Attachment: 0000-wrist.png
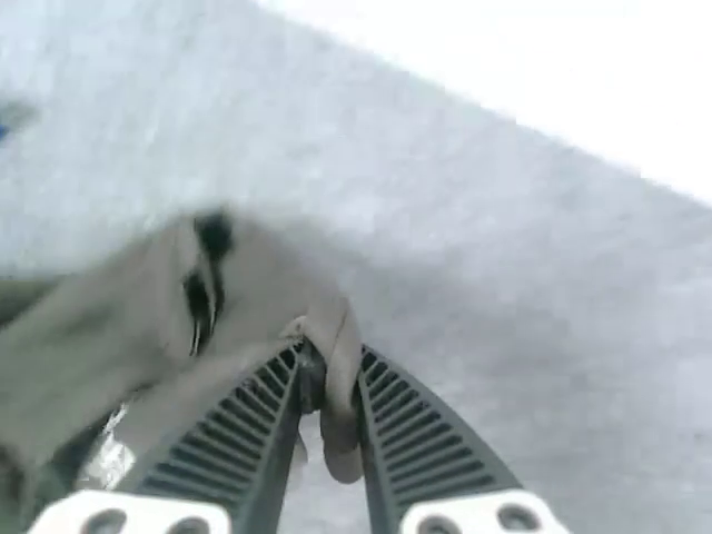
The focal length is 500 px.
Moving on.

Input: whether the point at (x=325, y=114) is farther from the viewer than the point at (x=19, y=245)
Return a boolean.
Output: True
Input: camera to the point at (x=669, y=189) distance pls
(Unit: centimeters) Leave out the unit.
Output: 32.6
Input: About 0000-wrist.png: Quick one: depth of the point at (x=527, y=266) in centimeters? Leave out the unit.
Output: 29.9
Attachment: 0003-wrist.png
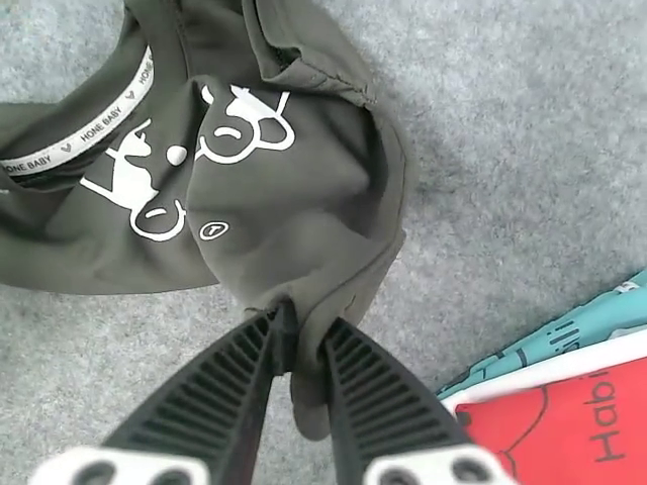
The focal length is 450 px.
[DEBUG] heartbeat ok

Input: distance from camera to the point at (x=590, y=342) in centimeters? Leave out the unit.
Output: 27.6
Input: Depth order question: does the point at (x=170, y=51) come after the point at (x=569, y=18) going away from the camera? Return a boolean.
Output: False
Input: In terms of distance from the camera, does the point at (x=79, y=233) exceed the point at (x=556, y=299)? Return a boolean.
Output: False
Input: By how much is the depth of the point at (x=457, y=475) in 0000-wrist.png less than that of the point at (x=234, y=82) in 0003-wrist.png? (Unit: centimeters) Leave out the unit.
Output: 15.4
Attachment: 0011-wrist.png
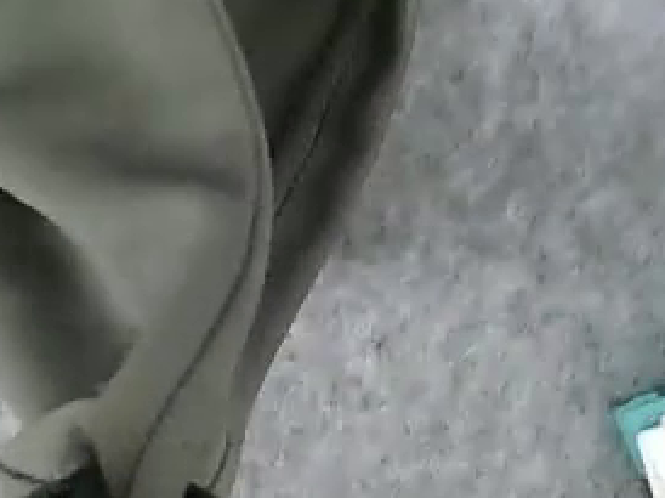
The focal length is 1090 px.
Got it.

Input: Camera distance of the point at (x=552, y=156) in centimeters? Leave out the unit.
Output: 22.8
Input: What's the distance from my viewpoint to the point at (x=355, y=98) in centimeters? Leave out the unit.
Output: 21.3
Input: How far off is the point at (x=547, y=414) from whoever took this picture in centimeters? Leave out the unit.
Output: 24.2
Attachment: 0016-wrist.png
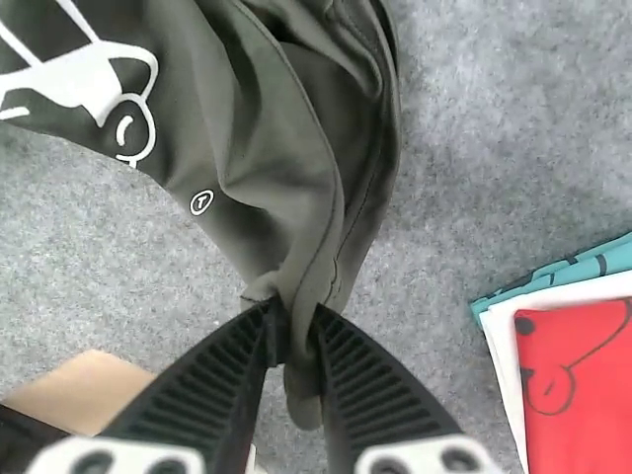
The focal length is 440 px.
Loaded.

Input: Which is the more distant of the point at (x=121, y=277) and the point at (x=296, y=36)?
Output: point at (x=121, y=277)
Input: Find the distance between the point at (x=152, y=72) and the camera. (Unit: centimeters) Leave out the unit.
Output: 20.5
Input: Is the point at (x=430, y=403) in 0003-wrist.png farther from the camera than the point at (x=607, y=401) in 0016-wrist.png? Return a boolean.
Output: False
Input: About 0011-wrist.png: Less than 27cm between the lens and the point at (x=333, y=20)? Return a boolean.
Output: True
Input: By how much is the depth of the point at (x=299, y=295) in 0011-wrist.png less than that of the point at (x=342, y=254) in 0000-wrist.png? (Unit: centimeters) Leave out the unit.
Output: 6.6
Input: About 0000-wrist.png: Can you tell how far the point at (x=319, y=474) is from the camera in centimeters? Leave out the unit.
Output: 25.3
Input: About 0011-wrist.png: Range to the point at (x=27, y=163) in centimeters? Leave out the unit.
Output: 19.0
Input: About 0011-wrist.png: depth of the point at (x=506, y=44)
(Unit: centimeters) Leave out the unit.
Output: 22.1
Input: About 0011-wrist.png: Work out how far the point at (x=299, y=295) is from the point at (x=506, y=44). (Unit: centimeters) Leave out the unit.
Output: 6.3
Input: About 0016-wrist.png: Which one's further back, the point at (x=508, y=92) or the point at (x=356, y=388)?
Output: point at (x=508, y=92)
